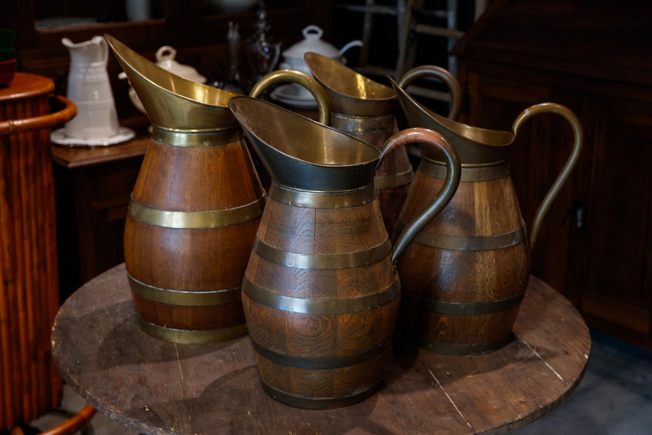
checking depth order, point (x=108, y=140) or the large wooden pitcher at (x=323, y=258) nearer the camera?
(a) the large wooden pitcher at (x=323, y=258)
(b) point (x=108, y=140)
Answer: (a)
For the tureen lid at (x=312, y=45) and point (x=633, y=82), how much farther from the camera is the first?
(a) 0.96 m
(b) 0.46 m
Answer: (b)
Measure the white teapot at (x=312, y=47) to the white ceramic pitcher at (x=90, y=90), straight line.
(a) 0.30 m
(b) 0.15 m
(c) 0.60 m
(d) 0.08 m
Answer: (c)
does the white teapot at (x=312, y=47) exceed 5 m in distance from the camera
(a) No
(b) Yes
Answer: (a)
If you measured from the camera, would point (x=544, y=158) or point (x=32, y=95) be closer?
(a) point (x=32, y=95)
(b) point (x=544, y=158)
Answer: (a)
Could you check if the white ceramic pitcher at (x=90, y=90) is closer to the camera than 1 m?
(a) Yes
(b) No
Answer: (b)
